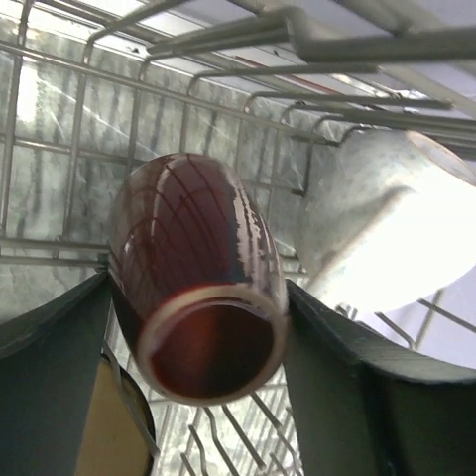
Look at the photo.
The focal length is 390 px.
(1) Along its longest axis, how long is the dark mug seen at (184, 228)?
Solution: Approx. 9.5 cm.
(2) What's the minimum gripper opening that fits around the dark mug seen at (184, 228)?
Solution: Approx. 5.6 cm.
